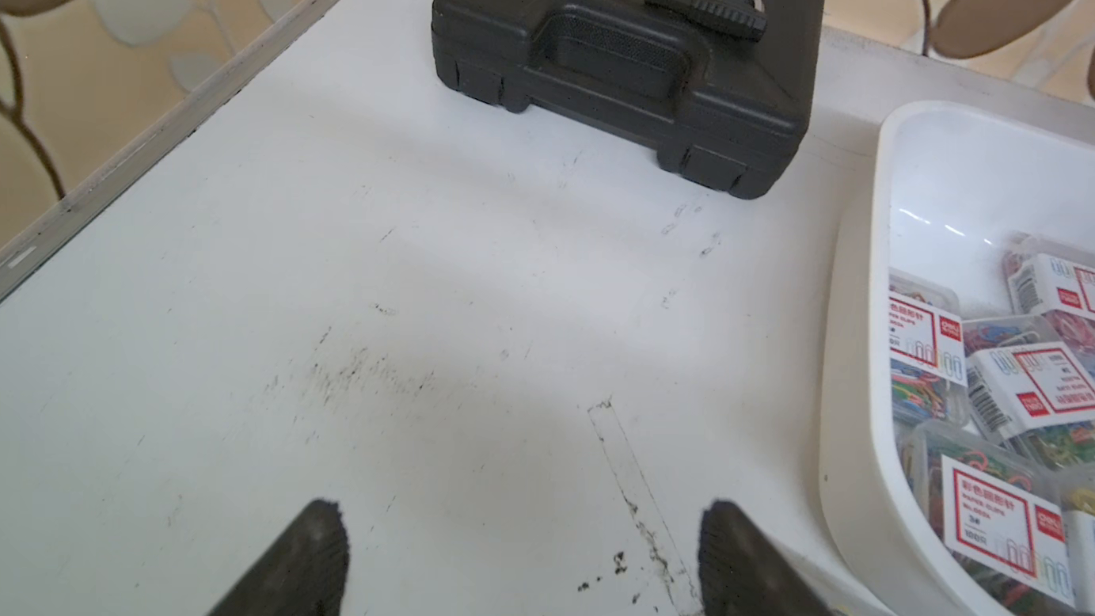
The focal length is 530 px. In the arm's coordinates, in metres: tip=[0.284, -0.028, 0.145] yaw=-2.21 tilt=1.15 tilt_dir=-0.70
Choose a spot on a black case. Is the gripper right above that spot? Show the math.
Black case: at (545, 36)
Going straight down, the gripper lands at: (477, 614)
Error right in the image ≈ 0.023 m
Error up in the image ≈ 0.274 m
Image right, in the arm's axes = (cos(yaw), sin(yaw)) = (cos(-2.21), sin(-2.21)) = (-0.597, -0.803)
Image up, in the arm's axes = (-sin(yaw), cos(yaw)) = (0.803, -0.597)
Move = error right × image right + error up × image up = 0.023 × (-0.597, -0.803) + 0.274 × (0.803, -0.597) = (0.206, -0.182) m
Goal = tip + move = (0.284, -0.028) + (0.206, -0.182) = (0.490, -0.210) m
Length of the move = √(0.206² + (-0.182)²) = 0.275 m
Lined up (within 0.02 m)? 0.275 ≥ 0.02, so no
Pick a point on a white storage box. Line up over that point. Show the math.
White storage box: at (978, 177)
Going straight down, the gripper lands at: (477, 614)
Error right in the image ≈ 0.266 m
Error up in the image ≈ 0.185 m
Image right, in the arm's axes = (cos(yaw), sin(yaw)) = (cos(-2.21), sin(-2.21)) = (-0.597, -0.803)
Image up, in the arm's axes = (-sin(yaw), cos(yaw)) = (0.803, -0.597)
Move = error right × image right + error up × image up = 0.266 × (-0.597, -0.803) + 0.185 × (0.803, -0.597) = (-0.010, -0.324) m
Goal = tip + move = (0.284, -0.028) + (-0.010, -0.324) = (0.274, -0.352) m
Length of the move = √((-0.010)² + (-0.324)²) = 0.324 m
Already lined up (within 0.02 m)? 0.324 ≥ 0.02, so no
